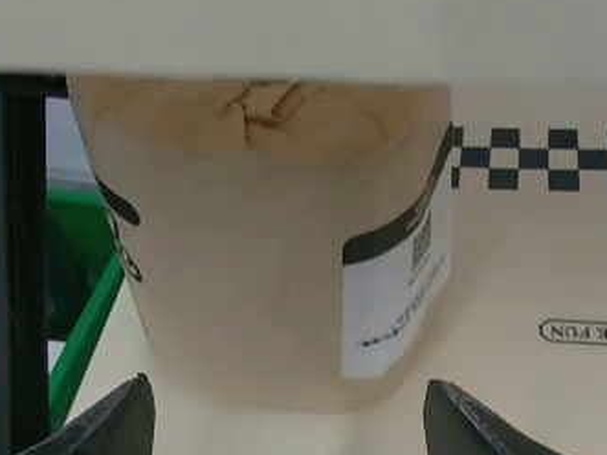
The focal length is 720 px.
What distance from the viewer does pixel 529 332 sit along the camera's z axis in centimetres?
25.9

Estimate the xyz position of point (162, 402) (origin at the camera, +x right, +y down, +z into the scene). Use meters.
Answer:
(-0.052, 0.064, 0.258)

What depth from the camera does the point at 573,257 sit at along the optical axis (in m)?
0.279

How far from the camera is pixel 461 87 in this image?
1.156 ft

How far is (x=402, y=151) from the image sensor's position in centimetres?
17.8

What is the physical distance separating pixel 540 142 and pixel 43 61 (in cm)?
27.8

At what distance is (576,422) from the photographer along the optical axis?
0.233 metres

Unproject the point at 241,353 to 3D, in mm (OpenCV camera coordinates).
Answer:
(-20, 41, 228)

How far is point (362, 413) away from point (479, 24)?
0.651ft

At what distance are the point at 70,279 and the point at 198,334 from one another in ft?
1.147

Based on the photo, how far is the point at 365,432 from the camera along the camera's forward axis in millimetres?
241

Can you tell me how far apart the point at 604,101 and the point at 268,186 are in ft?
0.721

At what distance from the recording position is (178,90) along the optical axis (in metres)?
0.178

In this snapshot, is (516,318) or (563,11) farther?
(516,318)

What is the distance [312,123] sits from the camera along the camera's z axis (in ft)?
0.561

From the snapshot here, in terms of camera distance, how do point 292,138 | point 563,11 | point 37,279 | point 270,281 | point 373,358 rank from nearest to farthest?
point 563,11 → point 292,138 → point 270,281 → point 373,358 → point 37,279

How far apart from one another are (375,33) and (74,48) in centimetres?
3.1

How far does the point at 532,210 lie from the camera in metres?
0.297

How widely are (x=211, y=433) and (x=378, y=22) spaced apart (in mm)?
205

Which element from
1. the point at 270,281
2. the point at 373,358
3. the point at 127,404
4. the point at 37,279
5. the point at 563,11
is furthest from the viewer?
the point at 37,279

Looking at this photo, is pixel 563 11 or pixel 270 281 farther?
pixel 270 281

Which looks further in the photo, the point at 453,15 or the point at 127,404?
the point at 127,404

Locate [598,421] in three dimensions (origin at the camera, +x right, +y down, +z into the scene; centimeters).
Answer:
(9.8, 6.4, 23.3)
